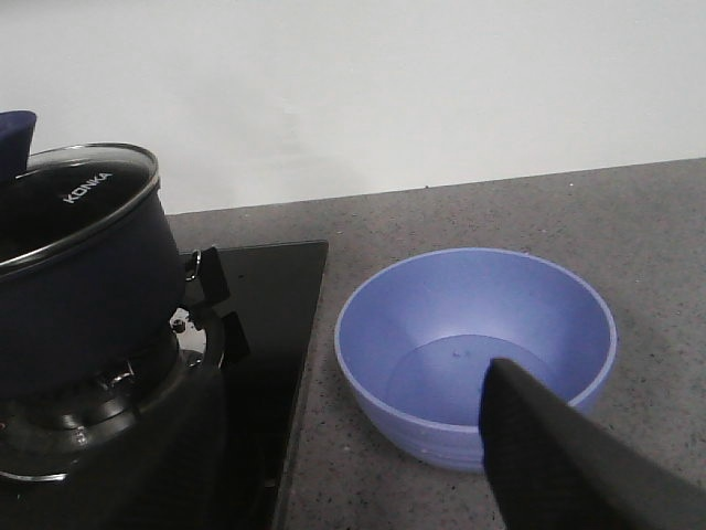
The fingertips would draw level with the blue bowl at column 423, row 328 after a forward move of 9.2 inches.
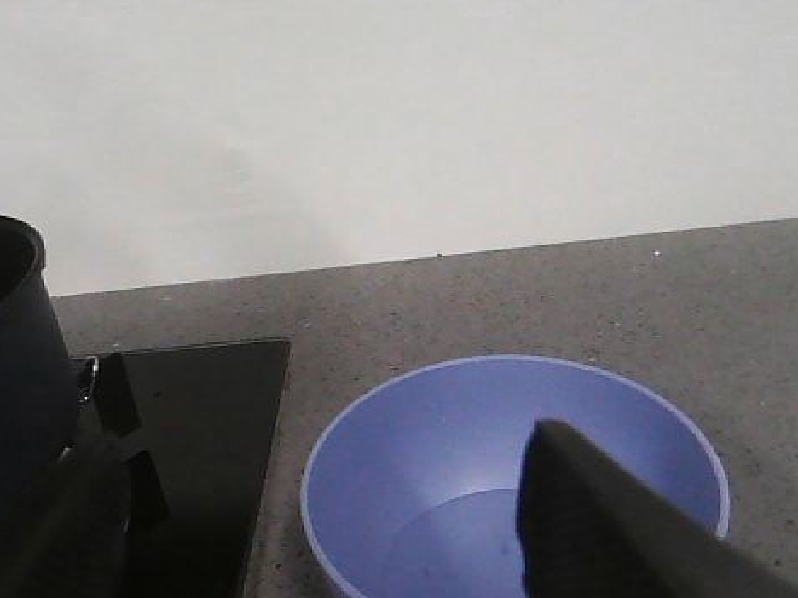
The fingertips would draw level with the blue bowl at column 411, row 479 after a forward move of 8.5 inches.
